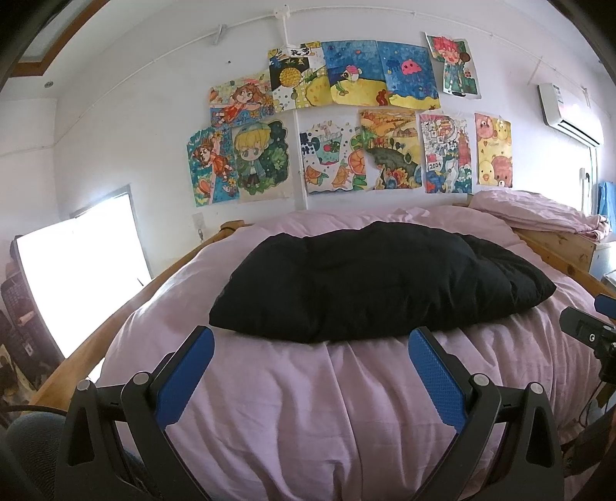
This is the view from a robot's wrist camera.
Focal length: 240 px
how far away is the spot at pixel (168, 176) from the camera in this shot 37.8 inches.
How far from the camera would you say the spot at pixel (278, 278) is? 11.2 inches.
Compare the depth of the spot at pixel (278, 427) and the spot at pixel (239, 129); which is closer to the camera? The spot at pixel (278, 427).
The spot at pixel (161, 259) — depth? 44.4 inches.
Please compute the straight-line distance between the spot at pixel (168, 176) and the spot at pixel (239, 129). 16.9 inches.
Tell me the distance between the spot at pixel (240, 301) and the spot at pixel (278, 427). 5.6 inches.
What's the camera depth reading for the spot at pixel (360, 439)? 6.3 inches.
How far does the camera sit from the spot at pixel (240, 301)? 10.1 inches.
